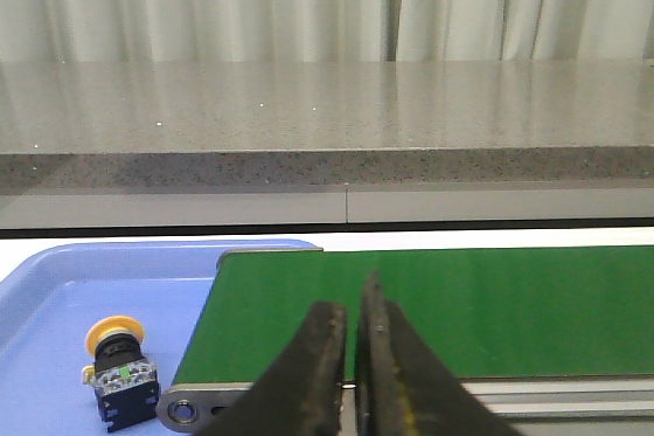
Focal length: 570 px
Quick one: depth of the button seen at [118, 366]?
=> 0.367 m
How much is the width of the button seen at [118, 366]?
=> 0.042 m
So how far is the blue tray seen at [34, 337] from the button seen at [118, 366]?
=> 0.126 m
